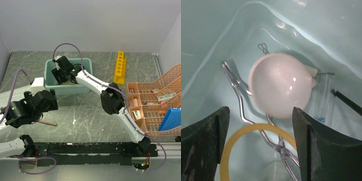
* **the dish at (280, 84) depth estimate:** 16.6 centimetres
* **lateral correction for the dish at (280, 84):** Right 1.9 centimetres
